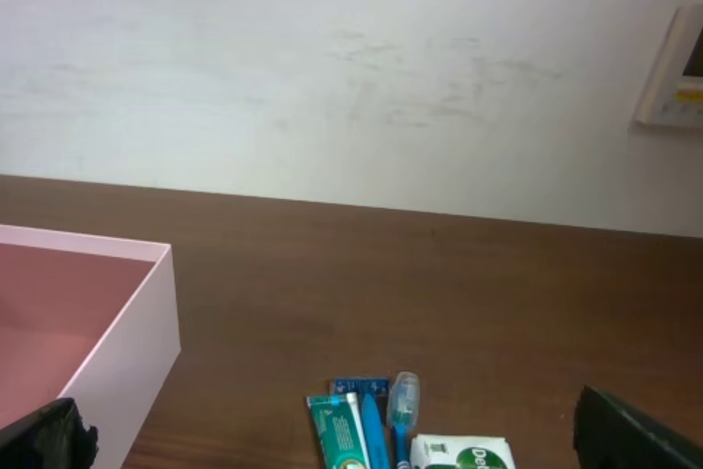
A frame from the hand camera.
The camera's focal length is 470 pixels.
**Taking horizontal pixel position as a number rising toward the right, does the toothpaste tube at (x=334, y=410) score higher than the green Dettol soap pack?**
No

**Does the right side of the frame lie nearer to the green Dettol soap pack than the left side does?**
Yes

